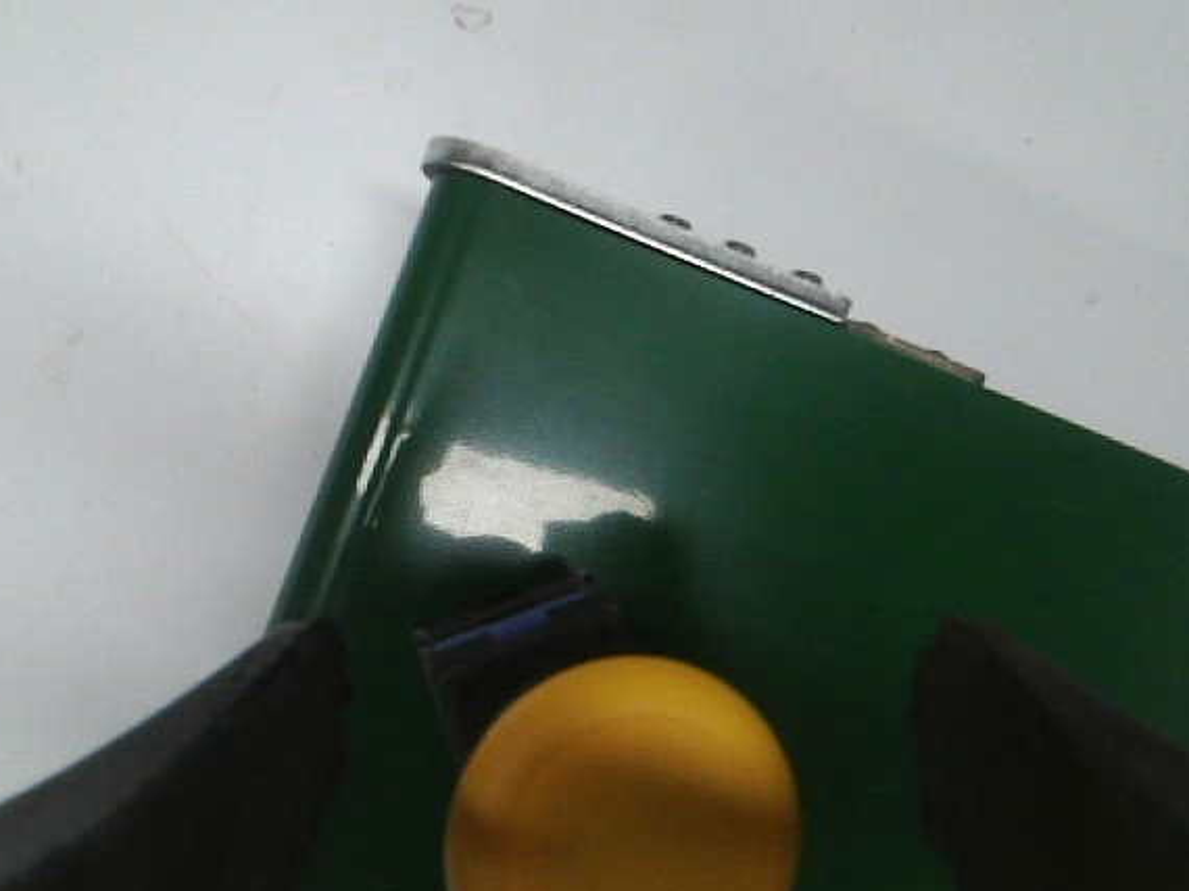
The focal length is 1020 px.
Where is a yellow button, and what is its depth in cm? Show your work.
Location: (622, 839)
Endpoints: (449, 828), (799, 828)
Size in pixels = 799 − 449 = 350 px
Real size ≈ 4.1 cm
Depth = focal length × real size ÷ size in pixels = 1020 × 4.1 ÷ 350 = 11.9 cm
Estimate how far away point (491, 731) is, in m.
0.119
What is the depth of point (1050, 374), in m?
0.283
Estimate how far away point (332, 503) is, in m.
0.175
